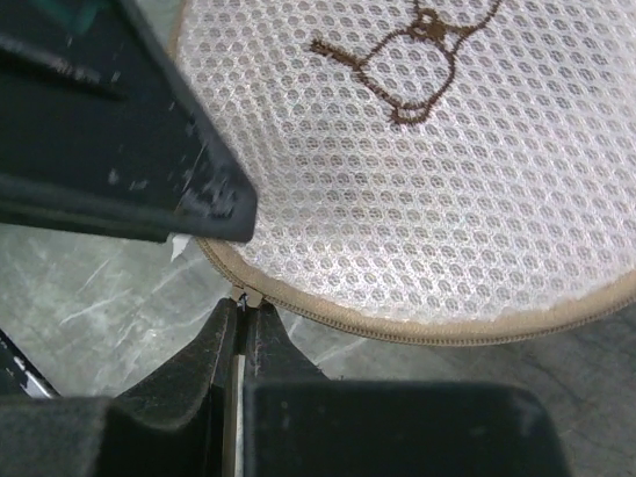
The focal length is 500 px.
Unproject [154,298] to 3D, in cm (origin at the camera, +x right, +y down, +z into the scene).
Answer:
(-9.0, 3.3, 27.0)

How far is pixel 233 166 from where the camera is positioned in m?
0.102

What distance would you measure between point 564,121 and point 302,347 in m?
0.154

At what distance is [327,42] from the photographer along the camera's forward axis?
14.1 centimetres

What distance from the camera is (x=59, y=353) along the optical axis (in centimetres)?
27.9

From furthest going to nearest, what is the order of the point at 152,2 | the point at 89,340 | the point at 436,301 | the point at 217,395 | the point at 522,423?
the point at 152,2 > the point at 89,340 > the point at 436,301 > the point at 217,395 > the point at 522,423

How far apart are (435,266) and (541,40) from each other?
64mm

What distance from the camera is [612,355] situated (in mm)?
211

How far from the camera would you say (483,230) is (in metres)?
0.132

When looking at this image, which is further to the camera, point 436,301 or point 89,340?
point 89,340

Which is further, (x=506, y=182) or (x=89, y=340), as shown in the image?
(x=89, y=340)

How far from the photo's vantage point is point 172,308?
0.873ft

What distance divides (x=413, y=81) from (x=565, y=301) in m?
0.067

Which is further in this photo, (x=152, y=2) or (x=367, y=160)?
(x=152, y=2)

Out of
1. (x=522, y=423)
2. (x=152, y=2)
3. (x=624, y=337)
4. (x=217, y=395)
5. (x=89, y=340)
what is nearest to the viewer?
(x=522, y=423)

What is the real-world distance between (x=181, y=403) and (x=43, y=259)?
0.270 m

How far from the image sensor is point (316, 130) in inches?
5.44

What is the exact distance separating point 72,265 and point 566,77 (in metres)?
0.268

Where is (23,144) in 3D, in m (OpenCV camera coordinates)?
(-0.049, -0.016, 0.079)

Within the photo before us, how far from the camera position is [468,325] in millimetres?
130

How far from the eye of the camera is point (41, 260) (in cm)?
29.7

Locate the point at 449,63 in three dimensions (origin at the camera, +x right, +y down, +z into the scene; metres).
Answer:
(0.034, -0.046, 0.136)
